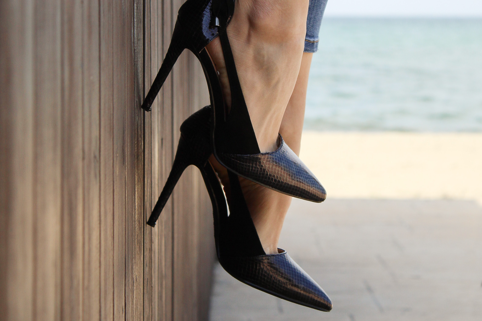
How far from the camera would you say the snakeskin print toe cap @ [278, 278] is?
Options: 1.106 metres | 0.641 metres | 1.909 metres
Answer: 0.641 metres
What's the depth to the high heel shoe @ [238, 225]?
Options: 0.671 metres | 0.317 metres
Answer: 0.671 metres
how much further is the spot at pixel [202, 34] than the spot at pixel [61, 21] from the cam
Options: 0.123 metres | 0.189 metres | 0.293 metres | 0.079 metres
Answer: 0.189 metres
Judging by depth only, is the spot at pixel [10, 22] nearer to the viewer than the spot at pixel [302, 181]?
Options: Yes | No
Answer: Yes
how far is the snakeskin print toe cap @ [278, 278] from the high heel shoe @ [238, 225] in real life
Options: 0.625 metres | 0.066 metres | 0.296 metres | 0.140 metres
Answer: 0.066 metres
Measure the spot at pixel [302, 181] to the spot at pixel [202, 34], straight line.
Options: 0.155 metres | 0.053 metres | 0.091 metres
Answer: 0.155 metres
